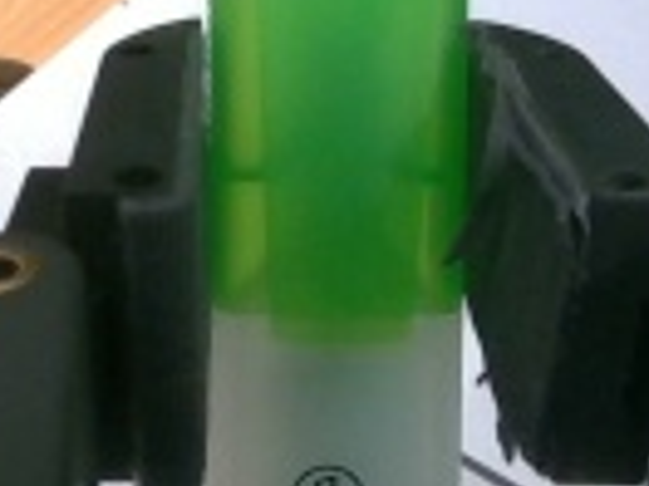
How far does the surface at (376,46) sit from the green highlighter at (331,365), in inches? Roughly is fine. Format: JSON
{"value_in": 1}
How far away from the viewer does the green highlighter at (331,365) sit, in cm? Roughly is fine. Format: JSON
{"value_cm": 9}
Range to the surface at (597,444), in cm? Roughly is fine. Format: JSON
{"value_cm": 8}
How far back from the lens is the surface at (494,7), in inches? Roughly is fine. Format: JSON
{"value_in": 15}
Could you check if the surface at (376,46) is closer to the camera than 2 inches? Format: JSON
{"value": false}
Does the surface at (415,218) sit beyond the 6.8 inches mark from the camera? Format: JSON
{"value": false}
